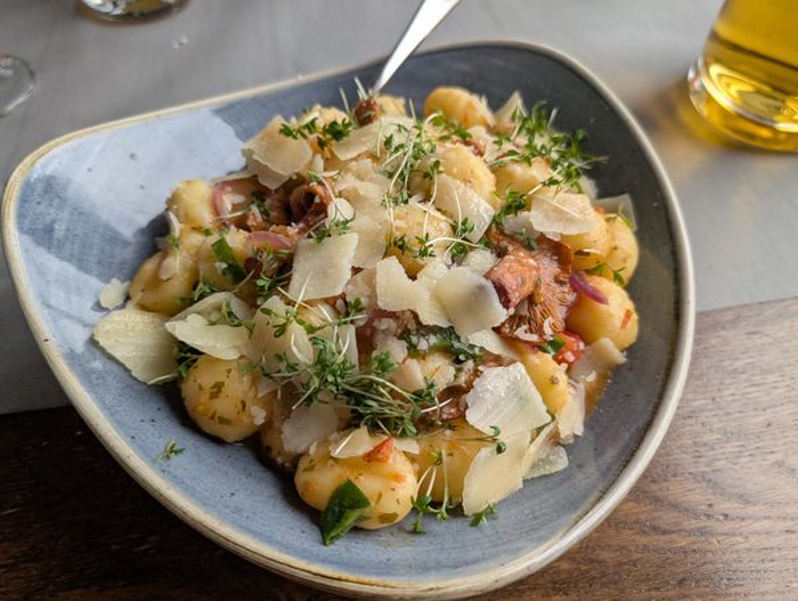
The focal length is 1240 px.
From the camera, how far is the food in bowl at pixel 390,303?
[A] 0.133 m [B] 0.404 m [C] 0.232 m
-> [B]
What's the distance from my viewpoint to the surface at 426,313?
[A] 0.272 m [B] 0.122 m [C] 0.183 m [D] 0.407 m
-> [D]
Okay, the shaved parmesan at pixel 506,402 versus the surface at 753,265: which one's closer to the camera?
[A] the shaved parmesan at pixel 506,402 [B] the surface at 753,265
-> [A]
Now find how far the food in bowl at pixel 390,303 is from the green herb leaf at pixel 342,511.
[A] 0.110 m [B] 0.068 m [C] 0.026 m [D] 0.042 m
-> [B]
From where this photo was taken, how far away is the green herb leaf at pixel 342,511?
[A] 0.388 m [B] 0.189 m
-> [A]
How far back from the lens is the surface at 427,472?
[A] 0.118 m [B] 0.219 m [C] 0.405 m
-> [C]
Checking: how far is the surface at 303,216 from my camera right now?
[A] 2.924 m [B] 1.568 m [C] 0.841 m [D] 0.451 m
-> [D]
